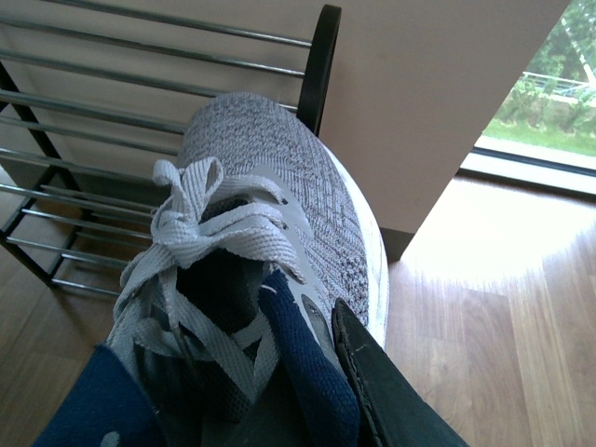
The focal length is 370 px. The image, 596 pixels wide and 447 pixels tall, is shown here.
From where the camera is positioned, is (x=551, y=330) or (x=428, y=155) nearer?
(x=428, y=155)

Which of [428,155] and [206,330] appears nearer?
[206,330]

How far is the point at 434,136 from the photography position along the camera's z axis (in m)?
0.492

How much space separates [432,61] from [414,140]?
11.4 cm

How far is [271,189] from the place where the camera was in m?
0.119

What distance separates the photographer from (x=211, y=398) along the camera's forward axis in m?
0.100

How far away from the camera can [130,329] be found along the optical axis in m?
0.094

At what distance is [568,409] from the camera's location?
0.663m

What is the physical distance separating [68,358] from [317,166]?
2.287 ft

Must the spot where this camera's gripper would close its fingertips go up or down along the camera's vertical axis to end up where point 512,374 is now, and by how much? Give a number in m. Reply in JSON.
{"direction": "down", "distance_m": 0.253}

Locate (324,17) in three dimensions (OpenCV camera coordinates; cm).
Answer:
(2.2, -18.0, 31.4)

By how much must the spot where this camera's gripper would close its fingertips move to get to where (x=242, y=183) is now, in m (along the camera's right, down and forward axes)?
(-0.025, -0.036, 0.011)

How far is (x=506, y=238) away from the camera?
0.866m

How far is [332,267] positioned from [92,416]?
3.09 inches

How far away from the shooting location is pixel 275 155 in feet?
0.509

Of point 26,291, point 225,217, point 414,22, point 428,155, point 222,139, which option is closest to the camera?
point 225,217

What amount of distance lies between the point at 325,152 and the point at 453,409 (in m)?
0.644

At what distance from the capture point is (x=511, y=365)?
0.698 metres

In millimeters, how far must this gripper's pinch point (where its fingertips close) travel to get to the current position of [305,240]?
31

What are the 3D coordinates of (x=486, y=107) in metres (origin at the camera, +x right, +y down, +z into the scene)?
(0.226, -0.145, 0.442)

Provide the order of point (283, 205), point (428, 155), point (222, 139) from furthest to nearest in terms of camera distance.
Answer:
1. point (428, 155)
2. point (222, 139)
3. point (283, 205)

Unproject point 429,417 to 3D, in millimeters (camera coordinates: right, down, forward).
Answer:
(22, 31, 60)

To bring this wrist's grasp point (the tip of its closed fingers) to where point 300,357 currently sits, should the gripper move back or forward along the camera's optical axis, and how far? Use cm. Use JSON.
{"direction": "back", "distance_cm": 3.1}

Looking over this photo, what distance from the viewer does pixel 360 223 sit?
14.8 centimetres

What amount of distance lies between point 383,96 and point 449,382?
519mm

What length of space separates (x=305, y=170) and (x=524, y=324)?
2.581 feet
